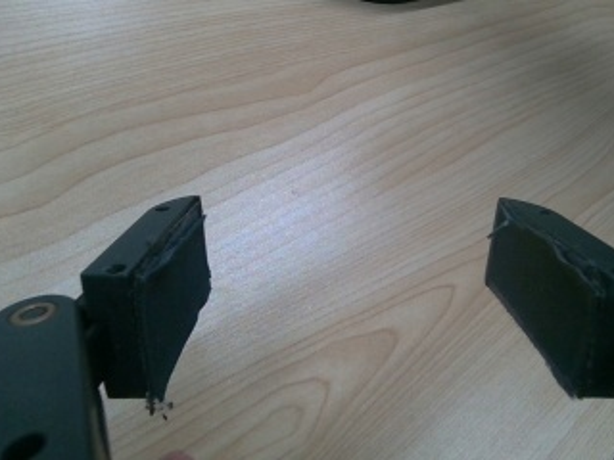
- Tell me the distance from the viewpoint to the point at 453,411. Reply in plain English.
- About 16.7 centimetres from the camera.
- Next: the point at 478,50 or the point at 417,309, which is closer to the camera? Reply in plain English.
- The nearer one is the point at 417,309.
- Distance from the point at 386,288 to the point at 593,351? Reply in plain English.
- Roughly 11.0 centimetres in a straight line.
